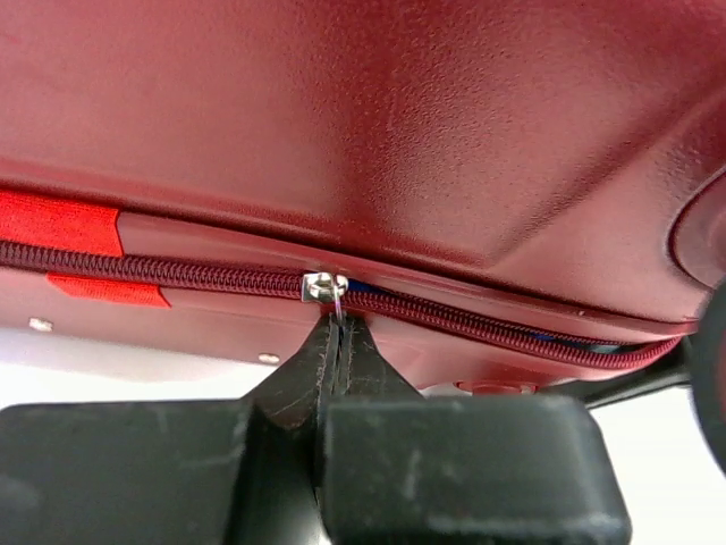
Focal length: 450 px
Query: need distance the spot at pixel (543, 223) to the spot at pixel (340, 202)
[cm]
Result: 4.3 centimetres
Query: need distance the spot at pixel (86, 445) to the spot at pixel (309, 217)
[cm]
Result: 7.2 centimetres
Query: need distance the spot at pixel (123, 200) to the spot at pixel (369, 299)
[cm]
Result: 6.5 centimetres
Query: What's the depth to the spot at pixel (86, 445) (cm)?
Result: 3.3 centimetres
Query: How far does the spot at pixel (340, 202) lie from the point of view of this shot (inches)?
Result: 3.7 inches
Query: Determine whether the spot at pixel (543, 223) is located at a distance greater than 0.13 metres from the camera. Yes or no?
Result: no
